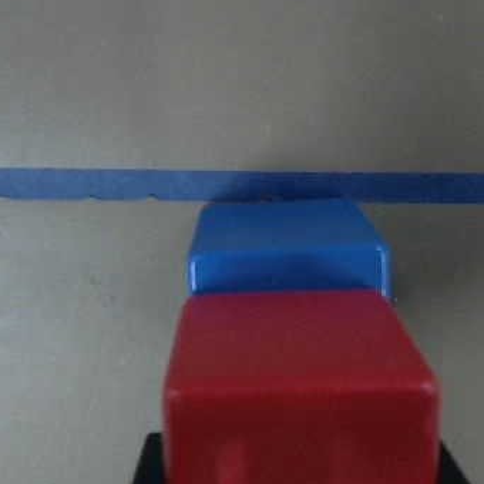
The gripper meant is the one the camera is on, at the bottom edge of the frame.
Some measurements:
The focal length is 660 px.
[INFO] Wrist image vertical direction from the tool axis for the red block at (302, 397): Up
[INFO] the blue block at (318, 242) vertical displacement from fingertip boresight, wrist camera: 0.05 metres up
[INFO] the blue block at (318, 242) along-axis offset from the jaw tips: 0.01 metres
